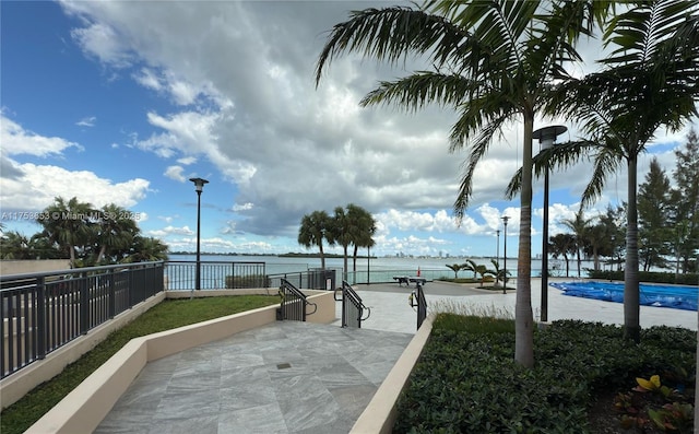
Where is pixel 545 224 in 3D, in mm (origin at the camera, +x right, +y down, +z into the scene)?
(4919, 192, 8016)

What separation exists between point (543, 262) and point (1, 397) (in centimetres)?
966

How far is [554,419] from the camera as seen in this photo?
2.47 m

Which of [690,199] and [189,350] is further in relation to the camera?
[690,199]

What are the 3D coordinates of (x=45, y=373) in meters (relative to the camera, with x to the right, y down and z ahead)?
(-3.52, 1.81, 3.70)

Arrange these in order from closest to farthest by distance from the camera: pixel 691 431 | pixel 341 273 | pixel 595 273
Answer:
pixel 691 431 → pixel 341 273 → pixel 595 273

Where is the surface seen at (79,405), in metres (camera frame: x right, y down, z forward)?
(-2.26, 1.57, 2.67)

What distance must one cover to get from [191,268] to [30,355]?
22.8ft

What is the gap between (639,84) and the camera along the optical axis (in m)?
4.67

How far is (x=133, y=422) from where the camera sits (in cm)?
301

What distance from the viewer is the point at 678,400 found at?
303cm

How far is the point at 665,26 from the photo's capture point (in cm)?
427

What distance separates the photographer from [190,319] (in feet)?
22.2

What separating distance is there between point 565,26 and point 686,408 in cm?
368

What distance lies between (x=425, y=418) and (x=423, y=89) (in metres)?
3.80

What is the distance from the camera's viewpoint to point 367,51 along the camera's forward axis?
12.1ft

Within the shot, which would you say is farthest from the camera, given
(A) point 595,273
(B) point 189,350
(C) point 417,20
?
(A) point 595,273

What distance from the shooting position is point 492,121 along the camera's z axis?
5.28 m

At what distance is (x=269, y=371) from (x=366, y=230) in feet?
72.0

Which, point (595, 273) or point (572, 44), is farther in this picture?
point (595, 273)

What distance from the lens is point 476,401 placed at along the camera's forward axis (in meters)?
2.67

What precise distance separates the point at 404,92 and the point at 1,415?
217 inches

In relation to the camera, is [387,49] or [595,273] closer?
[387,49]
